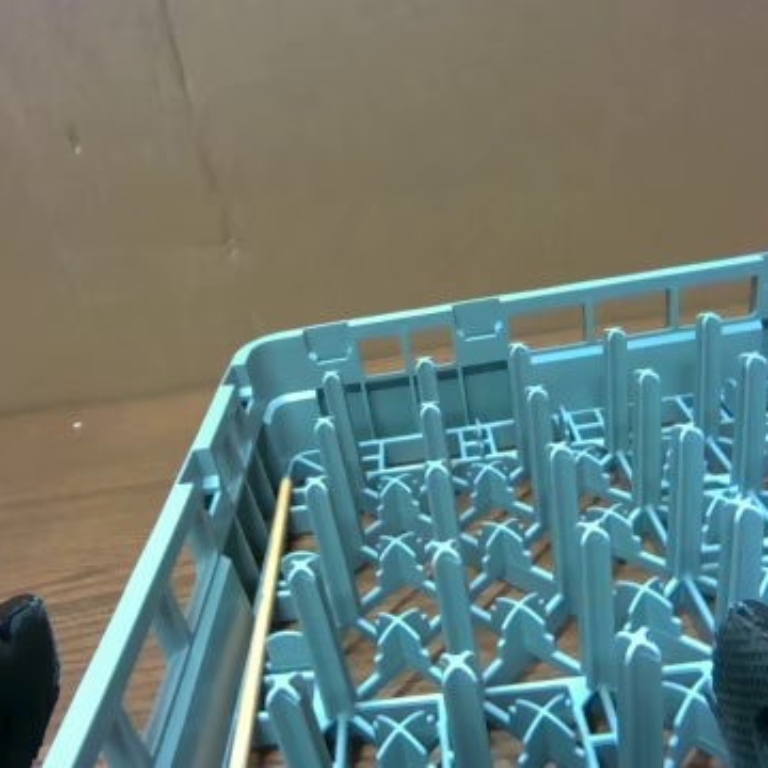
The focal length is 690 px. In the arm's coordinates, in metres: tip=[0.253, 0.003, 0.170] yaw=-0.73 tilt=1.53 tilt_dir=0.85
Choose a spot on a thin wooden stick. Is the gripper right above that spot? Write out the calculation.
Thin wooden stick: pixel (252, 679)
Where the gripper would land: below the image
Gap right in the image ≈ -0.085 m
Gap up in the image ≈ 0.136 m
Image right, in the arm's axes = (cos(yaw), sin(yaw)) = (cos(-0.73), sin(-0.73)) = (0.745, -0.667)
Image up, in the arm's axes = (-sin(yaw), cos(yaw)) = (0.667, 0.745)
Move = gap right × image right + gap up × image up = -0.085 × (0.745, -0.667) + 0.136 × (0.667, 0.745) = (0.027, 0.158) m
Target = tip + move = (0.253, 0.003) + (0.027, 0.158) = (0.280, 0.161) m
Length of the move = √(0.027² + 0.158²) = 0.160 m
Lined up (within 0.02 m)? 0.160 ≥ 0.02, so no
